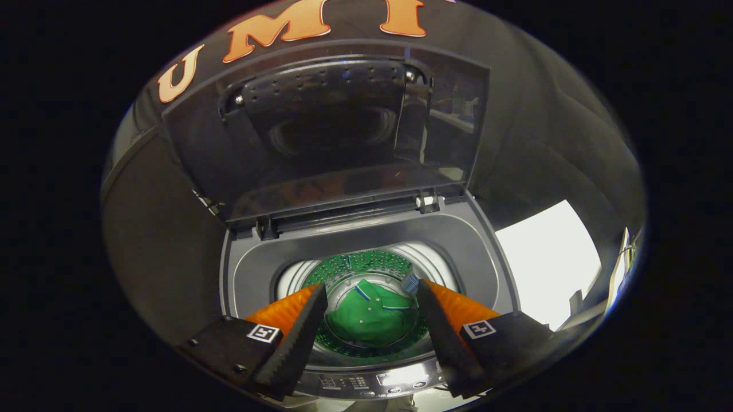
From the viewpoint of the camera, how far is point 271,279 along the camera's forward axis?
242 millimetres

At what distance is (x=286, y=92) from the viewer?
0.112m

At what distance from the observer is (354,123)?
15.3 cm

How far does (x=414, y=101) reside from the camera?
0.465ft

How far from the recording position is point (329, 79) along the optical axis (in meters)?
0.111

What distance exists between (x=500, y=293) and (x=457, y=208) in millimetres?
149

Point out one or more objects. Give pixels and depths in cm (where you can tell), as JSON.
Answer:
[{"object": "drum", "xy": [366, 269]}, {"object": "lid", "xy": [327, 131], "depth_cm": 15.4}, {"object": "green garment", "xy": [372, 317]}]

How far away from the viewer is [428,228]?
0.256 m

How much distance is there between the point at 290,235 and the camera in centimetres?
22.5

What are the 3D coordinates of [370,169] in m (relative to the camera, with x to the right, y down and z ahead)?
(-0.001, -0.055, 0.199)

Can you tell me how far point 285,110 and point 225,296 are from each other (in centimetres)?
25.3

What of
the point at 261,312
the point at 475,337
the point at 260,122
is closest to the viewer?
the point at 475,337

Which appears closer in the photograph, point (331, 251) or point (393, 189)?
point (393, 189)

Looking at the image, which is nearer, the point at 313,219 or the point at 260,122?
the point at 260,122

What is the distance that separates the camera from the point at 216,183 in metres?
0.161

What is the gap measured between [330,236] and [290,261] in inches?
3.45

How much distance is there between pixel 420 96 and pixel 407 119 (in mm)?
31

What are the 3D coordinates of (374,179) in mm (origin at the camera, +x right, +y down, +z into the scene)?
(4, -44, 210)
